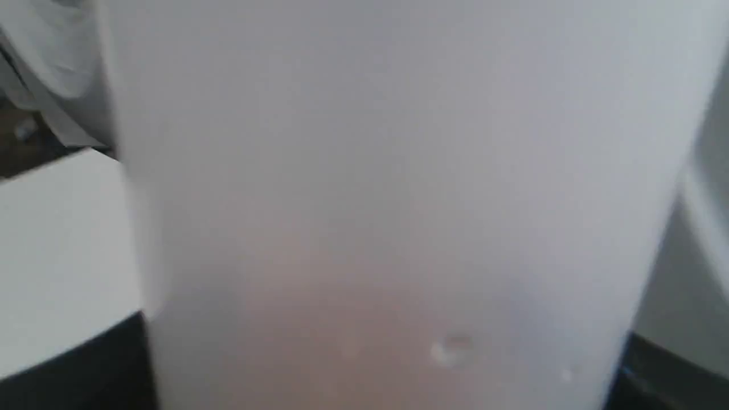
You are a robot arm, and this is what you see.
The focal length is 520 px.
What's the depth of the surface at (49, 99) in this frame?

~2.57 meters

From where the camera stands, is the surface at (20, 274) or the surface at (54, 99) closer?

The surface at (20, 274)

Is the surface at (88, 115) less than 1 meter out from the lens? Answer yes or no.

No

